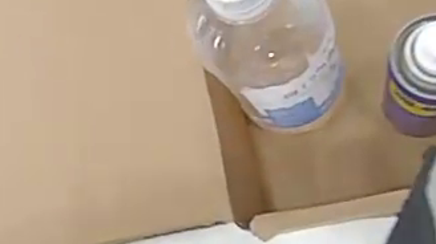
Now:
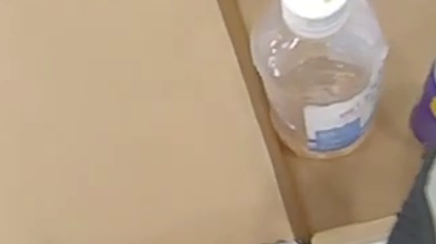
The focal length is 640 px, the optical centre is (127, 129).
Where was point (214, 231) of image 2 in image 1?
[158, 205]
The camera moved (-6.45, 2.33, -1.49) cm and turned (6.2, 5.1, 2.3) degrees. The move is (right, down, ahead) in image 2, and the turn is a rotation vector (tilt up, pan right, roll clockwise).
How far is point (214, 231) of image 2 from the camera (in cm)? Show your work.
Match in image 1: (158, 205)
Lens distortion: small
Corrected for the turn = (158, 205) rotated by (-6.2, -5.1, -2.3) degrees = (105, 276)
Shift in x = 105 - 214 = -109 px
Pixels from centre = 105 - 127 = -22 px
Depth = (focal length * move right - pixels from centre * move ahead) / shift = (640 * (-6.45) - (-22) * (-1.49)) / (-109) = (-4128 - 32.78) / (-109) = -4160.78 / (-109) = 38.2 cm
